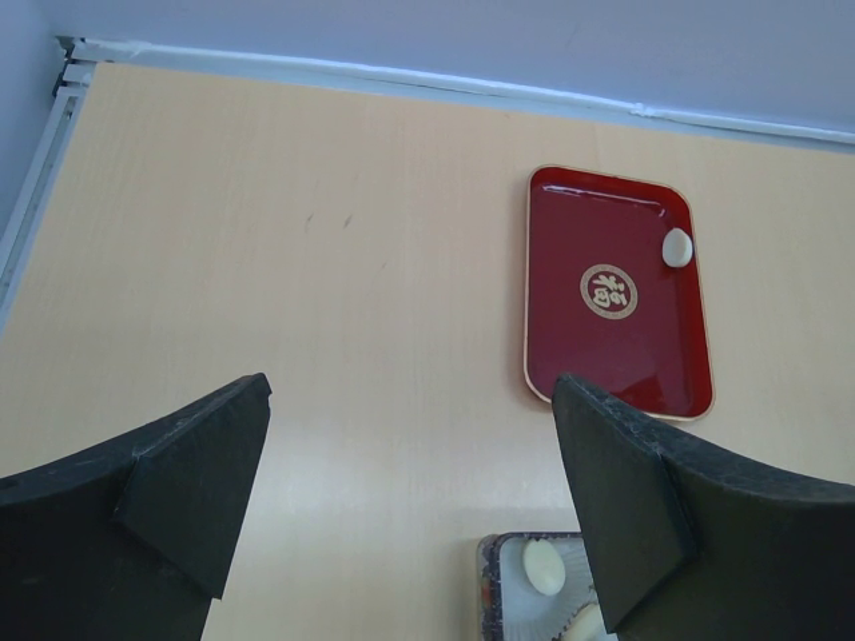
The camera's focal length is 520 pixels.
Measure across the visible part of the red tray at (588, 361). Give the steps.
Physical size ≈ 16.8 cm
Edge pixels: (525, 290), (700, 294)
Size in the image = √((700 - 525)² + (294 - 290)²) = 175 px
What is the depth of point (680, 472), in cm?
7.8
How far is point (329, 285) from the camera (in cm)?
43.9
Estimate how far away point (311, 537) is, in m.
0.366
